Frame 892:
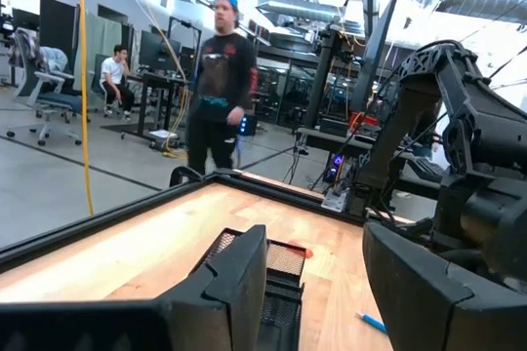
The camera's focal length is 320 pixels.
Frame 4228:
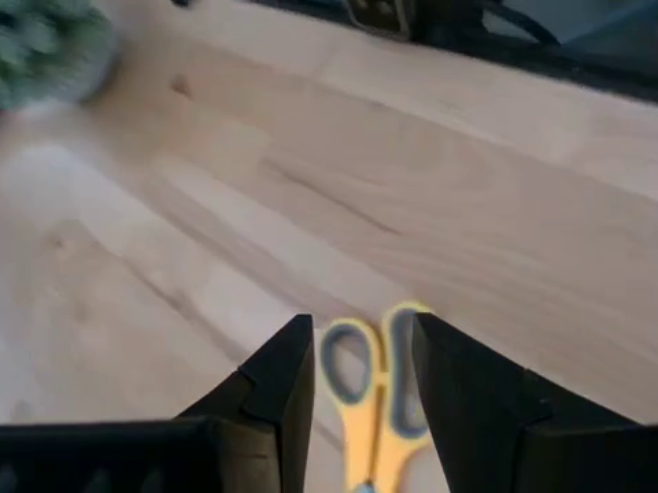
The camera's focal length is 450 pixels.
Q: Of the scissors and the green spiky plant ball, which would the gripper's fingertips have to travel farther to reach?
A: The green spiky plant ball
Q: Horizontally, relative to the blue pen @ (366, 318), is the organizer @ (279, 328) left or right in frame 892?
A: Left
